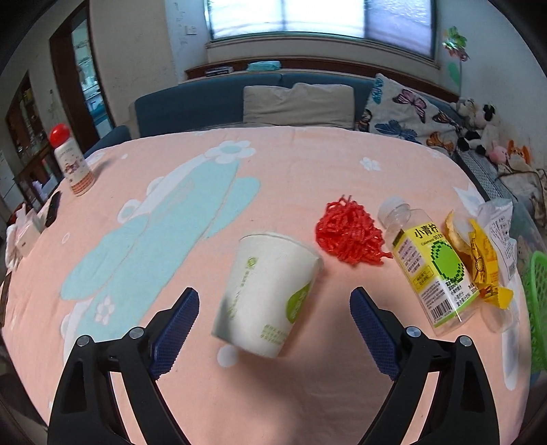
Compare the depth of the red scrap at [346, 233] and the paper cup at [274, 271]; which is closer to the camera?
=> The paper cup
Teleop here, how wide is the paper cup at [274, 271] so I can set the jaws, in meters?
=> About 0.056 m
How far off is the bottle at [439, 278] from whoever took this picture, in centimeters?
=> About 14.1 cm
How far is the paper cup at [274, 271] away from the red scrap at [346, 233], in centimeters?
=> About 7.8 cm
